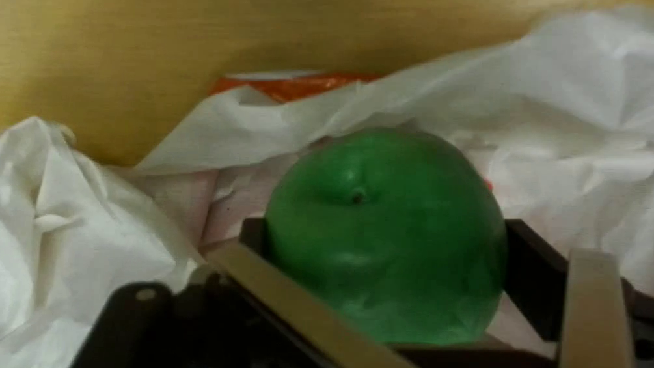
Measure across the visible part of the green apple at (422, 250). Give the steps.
Actual span ≈ 7.4 cm
Endpoints: (301, 157), (497, 307)
Span in the image = √((497 - 301)² + (307 - 157)²) = 247 px
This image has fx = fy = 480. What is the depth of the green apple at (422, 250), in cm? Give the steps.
Depth = focal length · actual span / span in the image = 480 · 7.4 / 247 = 14.4 cm
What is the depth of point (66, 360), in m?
0.201
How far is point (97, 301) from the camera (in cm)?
19.9
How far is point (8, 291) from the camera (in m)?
0.218
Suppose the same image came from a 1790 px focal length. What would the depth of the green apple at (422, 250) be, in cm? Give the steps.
Depth = focal length · actual span / span in the image = 1790 · 7.4 / 247 = 53.6 cm
